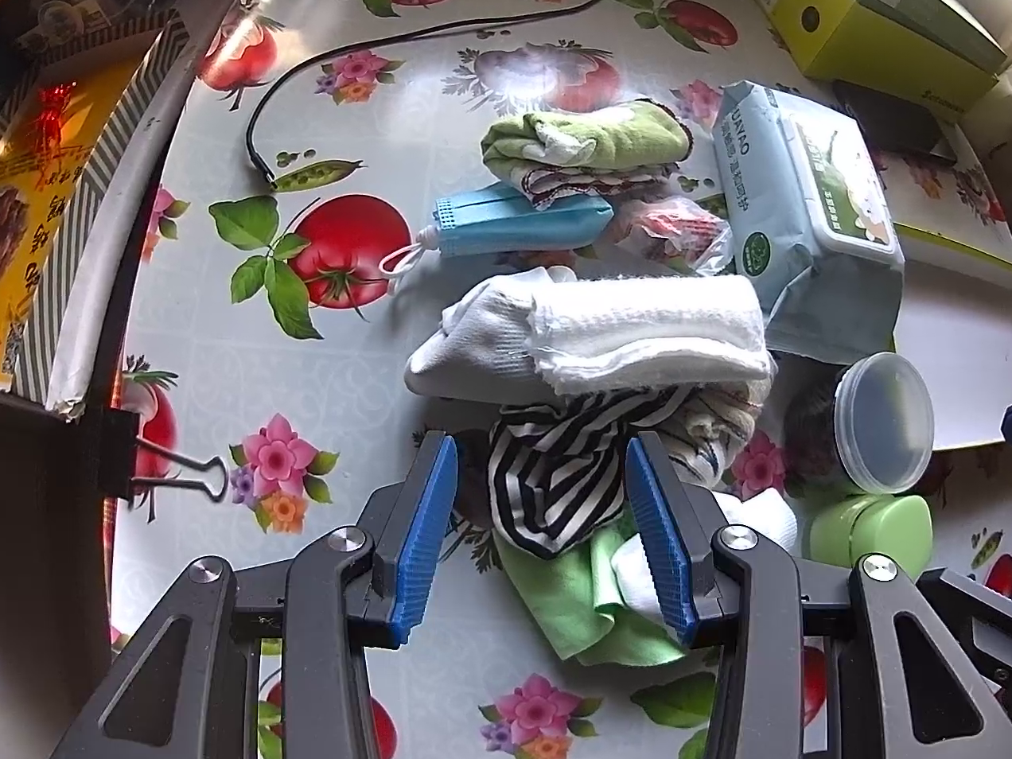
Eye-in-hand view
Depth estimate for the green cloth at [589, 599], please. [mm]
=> 182 mm
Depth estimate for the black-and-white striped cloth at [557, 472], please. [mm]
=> 193 mm
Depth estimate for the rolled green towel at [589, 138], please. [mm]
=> 212 mm
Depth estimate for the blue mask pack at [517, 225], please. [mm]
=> 231 mm
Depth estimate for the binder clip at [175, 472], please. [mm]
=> 196 mm
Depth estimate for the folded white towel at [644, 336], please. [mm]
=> 187 mm
